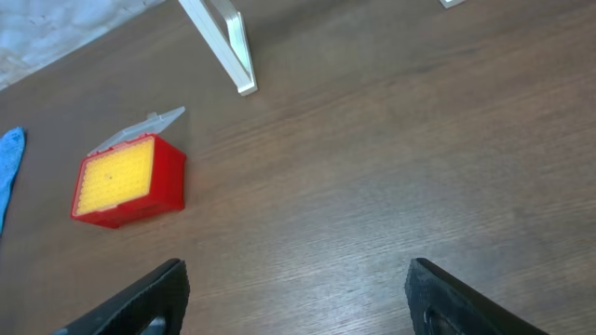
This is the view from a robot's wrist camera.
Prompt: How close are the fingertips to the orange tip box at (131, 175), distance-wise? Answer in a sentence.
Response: From the fingertips, the distance to the orange tip box comes to 32.9 cm.

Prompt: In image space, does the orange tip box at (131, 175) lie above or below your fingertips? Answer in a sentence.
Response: The orange tip box at (131, 175) appears above the fingertips in the photo.

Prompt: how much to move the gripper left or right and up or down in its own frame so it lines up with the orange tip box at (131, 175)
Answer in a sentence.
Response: Aligning the claw with the orange tip box at (131, 175) in the end effector's frame takes 20.1 cm left and 10.5 cm down.

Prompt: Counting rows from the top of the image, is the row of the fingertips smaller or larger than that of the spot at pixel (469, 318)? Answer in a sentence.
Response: The row number is smaller for the fingertips.

